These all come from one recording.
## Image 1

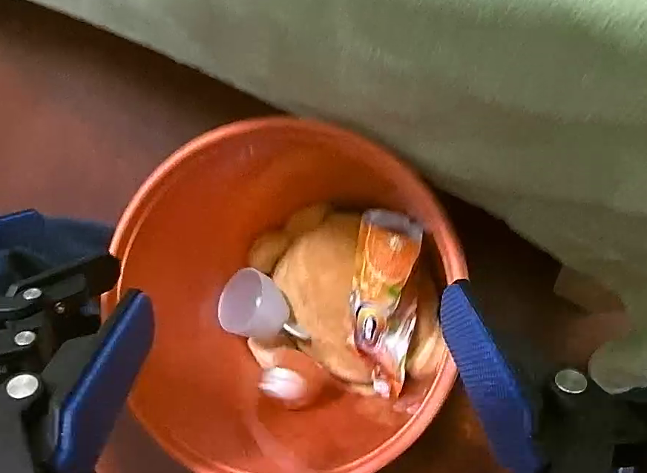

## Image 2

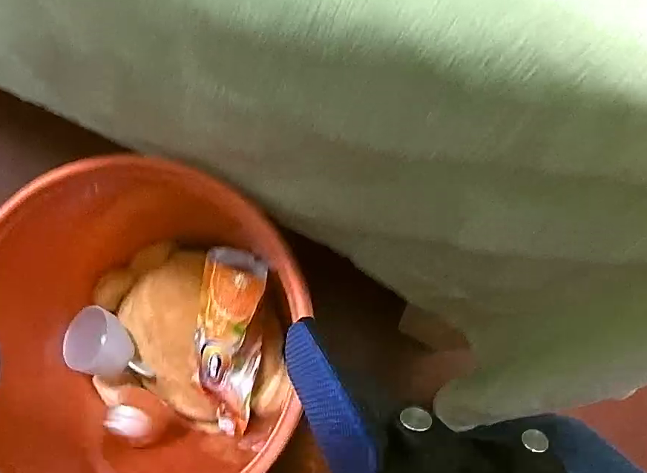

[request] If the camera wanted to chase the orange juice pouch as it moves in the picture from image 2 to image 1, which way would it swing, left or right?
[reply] Right.
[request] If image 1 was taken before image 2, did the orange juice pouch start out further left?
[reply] No.
